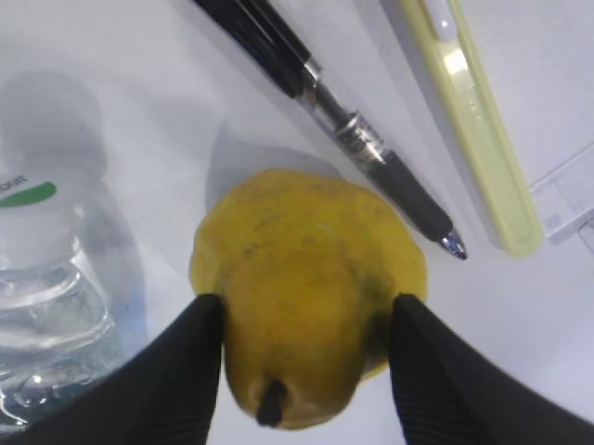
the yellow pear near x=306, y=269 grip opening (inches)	2.6
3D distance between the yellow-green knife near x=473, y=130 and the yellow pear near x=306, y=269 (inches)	3.2
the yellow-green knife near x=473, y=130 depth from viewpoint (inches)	6.0
